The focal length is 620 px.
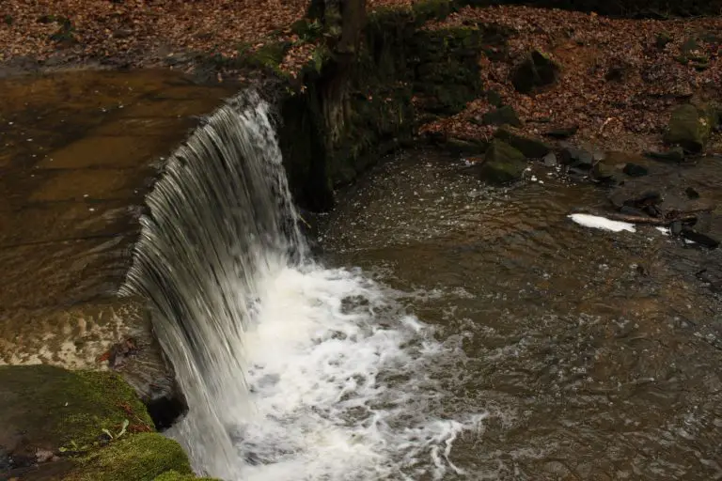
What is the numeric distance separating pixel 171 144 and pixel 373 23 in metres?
6.49

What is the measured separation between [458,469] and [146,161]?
5.00 metres

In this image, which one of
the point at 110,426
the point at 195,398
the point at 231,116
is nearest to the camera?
the point at 110,426

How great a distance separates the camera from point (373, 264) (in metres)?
9.75

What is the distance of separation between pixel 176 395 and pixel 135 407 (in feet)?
1.52

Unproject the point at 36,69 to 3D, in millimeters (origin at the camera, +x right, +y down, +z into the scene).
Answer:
(-5699, -3010, 10859)

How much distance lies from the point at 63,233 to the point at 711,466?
687cm

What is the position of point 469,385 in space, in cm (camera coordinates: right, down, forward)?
(127, 170, 726)

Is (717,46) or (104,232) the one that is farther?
(717,46)

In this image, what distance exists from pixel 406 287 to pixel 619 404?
3.31 m

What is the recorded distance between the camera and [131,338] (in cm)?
479

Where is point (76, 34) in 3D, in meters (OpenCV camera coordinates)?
(-5.47, -3.97, 11.91)

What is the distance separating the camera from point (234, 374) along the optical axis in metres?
7.09

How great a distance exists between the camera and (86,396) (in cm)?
361

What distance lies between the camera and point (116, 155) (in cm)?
764

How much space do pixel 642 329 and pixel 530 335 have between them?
1.46 m

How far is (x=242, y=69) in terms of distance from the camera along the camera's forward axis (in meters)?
10.5

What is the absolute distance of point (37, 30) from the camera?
39.8 feet

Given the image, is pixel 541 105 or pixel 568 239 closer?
pixel 568 239

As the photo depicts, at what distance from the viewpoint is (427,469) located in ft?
20.4

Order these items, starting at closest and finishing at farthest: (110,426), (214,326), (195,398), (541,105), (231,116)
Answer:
(110,426) → (195,398) → (214,326) → (231,116) → (541,105)

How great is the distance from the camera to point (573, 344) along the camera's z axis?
7.86 m

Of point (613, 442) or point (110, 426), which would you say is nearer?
point (110, 426)
